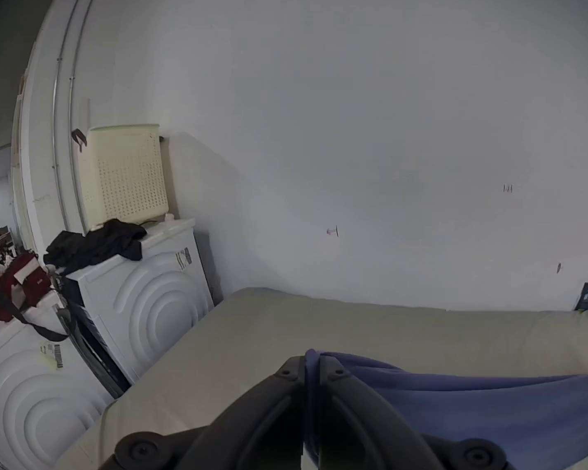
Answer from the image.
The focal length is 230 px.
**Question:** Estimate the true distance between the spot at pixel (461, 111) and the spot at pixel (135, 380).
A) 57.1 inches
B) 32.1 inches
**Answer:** A

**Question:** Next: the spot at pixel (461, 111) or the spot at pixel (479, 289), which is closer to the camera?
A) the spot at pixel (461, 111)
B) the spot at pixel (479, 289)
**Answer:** A

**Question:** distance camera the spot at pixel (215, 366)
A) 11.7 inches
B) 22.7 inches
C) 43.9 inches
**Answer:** B

